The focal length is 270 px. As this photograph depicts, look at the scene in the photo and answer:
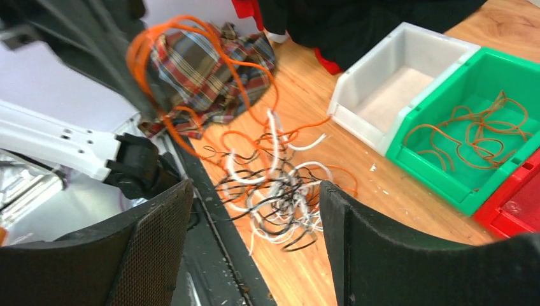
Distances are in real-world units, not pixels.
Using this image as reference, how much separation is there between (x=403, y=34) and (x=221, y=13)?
1.442ft

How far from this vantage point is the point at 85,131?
39.2 cm

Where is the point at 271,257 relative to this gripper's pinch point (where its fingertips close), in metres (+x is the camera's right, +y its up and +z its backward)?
(0.012, -0.135, -0.250)

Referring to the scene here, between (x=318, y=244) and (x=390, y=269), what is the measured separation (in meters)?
0.337

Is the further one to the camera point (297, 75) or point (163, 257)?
point (297, 75)

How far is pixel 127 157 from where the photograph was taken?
1.377 feet

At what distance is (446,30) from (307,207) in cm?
40.2

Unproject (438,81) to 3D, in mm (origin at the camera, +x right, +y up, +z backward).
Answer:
(221, 90, -351)

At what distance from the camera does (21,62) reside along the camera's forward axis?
54.5 centimetres

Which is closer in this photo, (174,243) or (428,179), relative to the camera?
(174,243)

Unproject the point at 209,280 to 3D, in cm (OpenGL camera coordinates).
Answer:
(-8.9, -19.7, -41.7)

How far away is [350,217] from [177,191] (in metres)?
0.075

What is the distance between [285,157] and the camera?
47.8 centimetres

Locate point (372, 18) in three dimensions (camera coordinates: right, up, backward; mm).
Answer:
(197, 251, -510)

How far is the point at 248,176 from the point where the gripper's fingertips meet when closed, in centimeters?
34.0

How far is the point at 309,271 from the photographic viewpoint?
369 millimetres

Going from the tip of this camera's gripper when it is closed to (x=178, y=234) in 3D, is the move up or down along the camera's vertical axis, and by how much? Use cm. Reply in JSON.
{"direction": "down", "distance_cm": 1.8}

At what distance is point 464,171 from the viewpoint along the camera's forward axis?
0.353 meters

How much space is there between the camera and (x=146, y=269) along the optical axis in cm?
9.2

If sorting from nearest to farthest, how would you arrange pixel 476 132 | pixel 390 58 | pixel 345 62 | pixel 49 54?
pixel 476 132, pixel 390 58, pixel 345 62, pixel 49 54

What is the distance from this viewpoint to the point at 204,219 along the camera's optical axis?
18.80 inches

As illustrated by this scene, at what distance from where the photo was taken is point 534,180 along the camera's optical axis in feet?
1.051

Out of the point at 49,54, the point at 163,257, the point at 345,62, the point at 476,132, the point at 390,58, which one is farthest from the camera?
the point at 49,54

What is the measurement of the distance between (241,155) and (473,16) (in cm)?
48.3

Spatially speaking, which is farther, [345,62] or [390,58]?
[345,62]

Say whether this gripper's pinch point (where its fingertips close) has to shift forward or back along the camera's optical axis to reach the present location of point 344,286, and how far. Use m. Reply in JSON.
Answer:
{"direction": "back", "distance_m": 0.046}

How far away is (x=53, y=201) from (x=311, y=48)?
72.6cm
